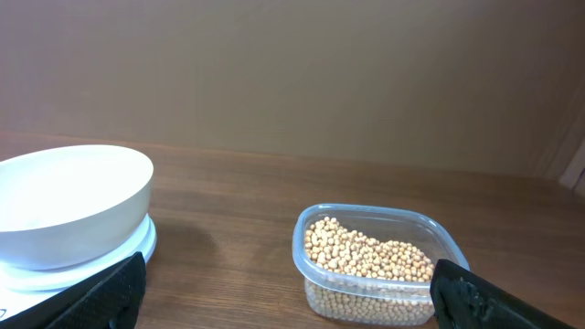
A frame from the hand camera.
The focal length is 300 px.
**In the end effector's frame, what displacement reaches the scale seen at (29, 286) in centimeters?**
left: 23 cm, then down: 13 cm, then forward: 12 cm

**How far are the fingers' ends from the white bowl seen at (76, 187) in centimeters?**
38 cm

